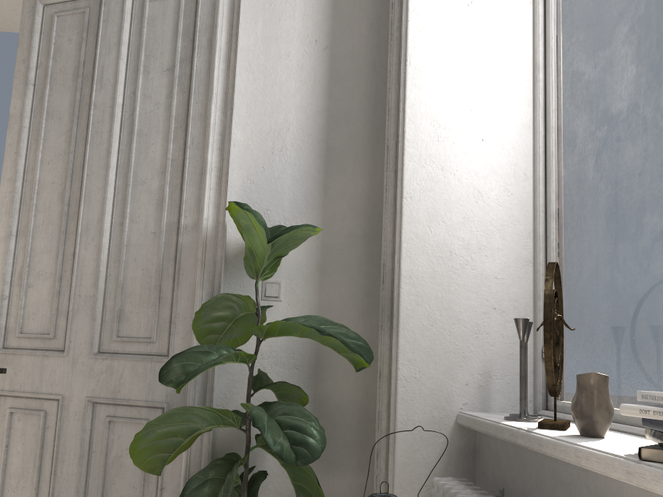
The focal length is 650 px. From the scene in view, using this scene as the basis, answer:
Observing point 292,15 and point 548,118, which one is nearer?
point 548,118

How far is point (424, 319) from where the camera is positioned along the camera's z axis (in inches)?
84.8

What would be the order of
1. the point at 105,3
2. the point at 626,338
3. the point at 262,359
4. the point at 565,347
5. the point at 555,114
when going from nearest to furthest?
the point at 626,338 → the point at 565,347 → the point at 555,114 → the point at 262,359 → the point at 105,3

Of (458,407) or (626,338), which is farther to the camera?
(458,407)

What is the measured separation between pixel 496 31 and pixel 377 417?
143cm

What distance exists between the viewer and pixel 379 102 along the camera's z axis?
8.73ft

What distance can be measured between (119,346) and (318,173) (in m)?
1.05

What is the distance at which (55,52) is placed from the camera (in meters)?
2.95

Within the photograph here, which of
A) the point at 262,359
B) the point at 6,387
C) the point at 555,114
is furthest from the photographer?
the point at 6,387

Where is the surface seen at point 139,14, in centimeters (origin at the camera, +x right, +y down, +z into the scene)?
(-83, -101, 283)

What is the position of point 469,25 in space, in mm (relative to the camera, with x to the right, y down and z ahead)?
(494, -799, 2348)

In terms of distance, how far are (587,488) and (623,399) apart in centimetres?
41

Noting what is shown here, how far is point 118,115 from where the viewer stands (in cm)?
276

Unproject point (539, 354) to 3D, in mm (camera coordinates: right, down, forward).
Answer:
(683, 350, 2134)

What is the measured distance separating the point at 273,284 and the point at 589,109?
4.12 ft

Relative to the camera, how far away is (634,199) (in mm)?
1701

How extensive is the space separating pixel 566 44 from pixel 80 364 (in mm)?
2166

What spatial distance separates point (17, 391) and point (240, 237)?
1146 mm

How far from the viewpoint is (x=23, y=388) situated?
2650 mm

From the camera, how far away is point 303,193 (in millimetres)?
2568

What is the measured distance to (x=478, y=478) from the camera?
6.79 feet

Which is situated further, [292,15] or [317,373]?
[292,15]

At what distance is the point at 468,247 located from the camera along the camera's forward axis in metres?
2.21
